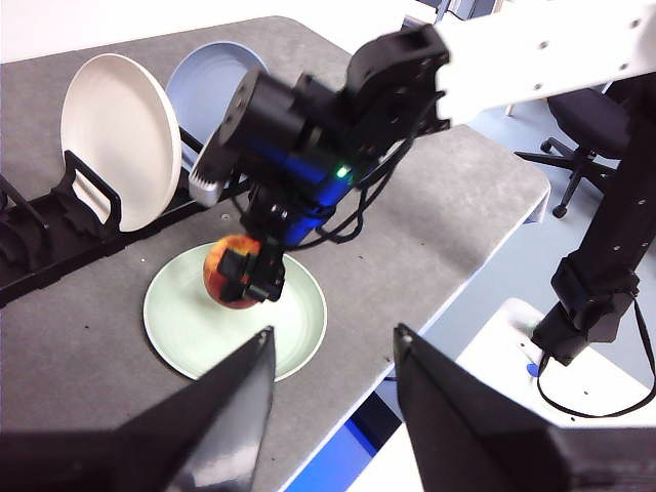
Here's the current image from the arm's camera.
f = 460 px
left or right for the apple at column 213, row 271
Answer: Left
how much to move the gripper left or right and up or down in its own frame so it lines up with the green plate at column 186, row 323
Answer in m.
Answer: 0.167m to the left, then 0.190m down
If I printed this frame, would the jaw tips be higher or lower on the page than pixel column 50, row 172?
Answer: Lower
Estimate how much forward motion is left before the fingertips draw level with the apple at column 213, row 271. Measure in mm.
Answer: Roughly 326mm
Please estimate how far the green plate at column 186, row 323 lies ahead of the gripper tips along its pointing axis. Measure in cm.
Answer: Roughly 35.0cm
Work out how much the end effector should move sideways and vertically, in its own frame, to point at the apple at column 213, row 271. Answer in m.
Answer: 0.124m to the left, then 0.116m down
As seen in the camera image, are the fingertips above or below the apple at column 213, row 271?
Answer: Below
